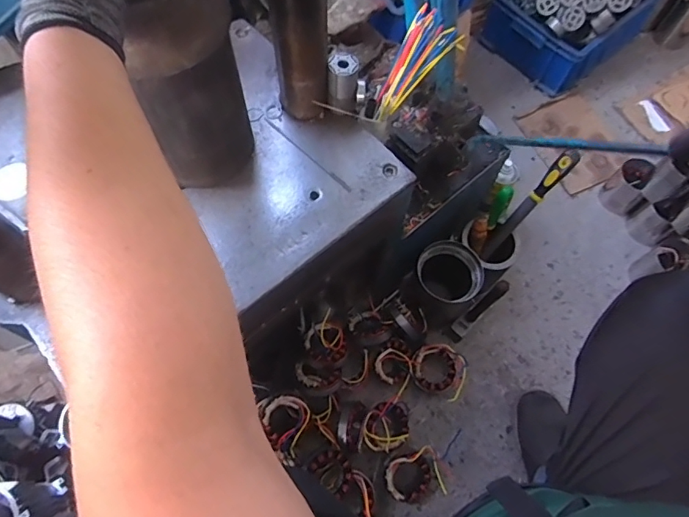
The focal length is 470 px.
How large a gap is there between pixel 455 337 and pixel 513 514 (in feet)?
1.700

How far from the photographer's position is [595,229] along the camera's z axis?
1.083 metres

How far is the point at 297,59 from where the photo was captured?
546 mm

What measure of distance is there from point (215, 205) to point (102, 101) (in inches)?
12.21

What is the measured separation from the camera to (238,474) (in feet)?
0.618

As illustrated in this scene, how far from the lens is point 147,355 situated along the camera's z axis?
0.603 ft

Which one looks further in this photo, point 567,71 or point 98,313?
point 567,71

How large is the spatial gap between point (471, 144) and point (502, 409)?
1.713 feet

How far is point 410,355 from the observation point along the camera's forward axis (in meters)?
0.897

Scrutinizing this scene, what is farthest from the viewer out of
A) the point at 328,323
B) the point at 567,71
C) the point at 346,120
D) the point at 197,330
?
the point at 567,71

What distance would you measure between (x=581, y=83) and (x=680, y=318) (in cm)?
99.8

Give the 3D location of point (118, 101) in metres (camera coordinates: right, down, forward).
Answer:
(-0.130, -0.090, 0.269)

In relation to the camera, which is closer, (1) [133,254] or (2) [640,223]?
(1) [133,254]

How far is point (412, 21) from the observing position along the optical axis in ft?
2.069

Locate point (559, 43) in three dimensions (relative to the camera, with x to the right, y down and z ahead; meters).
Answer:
(0.518, -0.518, 1.130)

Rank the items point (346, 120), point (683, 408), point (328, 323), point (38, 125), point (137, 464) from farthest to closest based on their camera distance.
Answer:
point (328, 323), point (346, 120), point (683, 408), point (38, 125), point (137, 464)

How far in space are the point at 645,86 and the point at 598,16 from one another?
34.7cm

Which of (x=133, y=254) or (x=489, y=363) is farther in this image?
(x=489, y=363)

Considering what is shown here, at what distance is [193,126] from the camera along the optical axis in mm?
485

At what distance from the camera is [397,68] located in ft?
2.140

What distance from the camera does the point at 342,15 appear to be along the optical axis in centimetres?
76.4

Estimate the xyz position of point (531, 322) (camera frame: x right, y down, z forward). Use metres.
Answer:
(0.391, 0.135, 0.982)

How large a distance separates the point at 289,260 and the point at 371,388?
46.0 centimetres
